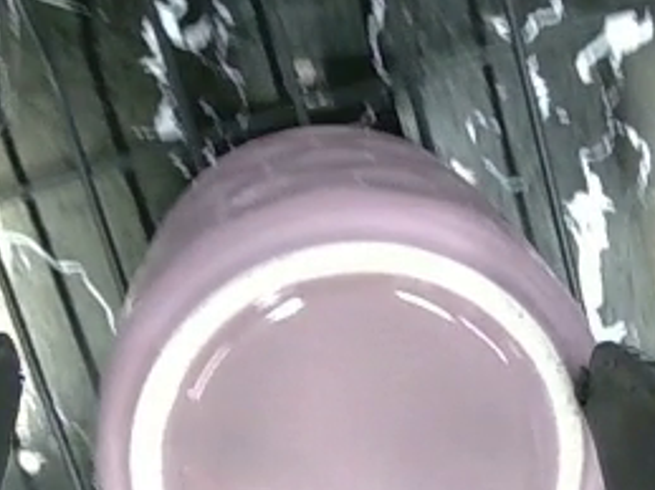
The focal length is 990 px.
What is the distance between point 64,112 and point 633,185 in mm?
149

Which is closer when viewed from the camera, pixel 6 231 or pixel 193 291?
pixel 193 291

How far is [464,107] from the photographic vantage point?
0.25 m

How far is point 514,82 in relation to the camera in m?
0.25

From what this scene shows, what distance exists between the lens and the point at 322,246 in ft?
0.47

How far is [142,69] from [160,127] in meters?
0.01

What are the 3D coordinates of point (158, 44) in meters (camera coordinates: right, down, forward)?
(-0.042, -0.050, 0.243)

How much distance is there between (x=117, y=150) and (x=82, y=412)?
0.231 ft

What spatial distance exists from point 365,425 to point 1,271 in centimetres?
13.5

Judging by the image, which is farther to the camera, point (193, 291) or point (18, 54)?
point (18, 54)

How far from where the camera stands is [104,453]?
0.510ft

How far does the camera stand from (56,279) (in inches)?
9.94

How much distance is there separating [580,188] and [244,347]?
0.466 feet

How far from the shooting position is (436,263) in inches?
5.70

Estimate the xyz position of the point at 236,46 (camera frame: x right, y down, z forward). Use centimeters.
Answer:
(-2.3, -5.0, 24.5)

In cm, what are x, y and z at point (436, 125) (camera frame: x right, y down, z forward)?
(2.8, -3.1, 25.4)

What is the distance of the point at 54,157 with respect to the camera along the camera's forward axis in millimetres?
246

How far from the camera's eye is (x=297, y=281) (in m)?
0.14

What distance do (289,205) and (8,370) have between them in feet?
0.16

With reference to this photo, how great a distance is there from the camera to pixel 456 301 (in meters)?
0.15
